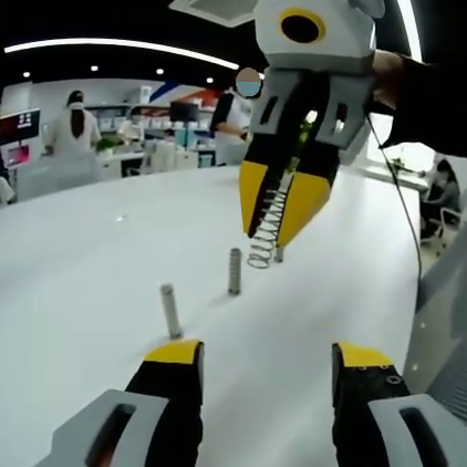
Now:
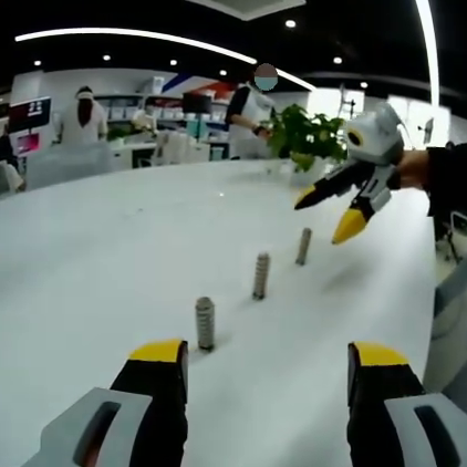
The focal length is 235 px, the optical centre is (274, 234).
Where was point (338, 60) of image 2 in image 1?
hidden
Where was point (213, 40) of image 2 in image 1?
[196, 47]
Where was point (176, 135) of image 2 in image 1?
[164, 144]
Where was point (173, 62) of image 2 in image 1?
[159, 71]
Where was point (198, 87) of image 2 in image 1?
[185, 96]
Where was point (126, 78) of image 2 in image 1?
[113, 88]
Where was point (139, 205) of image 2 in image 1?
[126, 212]
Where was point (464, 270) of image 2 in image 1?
[447, 260]
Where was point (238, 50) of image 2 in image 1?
[221, 56]
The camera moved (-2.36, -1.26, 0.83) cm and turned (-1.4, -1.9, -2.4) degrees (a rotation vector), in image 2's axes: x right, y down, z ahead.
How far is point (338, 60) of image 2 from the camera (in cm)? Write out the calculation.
Same point in image 1: hidden, so can't triangulate
Depth ≈ 357.5 cm
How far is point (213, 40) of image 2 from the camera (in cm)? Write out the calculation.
Same point in image 1: (196, 47)
Lens distortion: too large to triangulate
Depth ≈ 323.1 cm
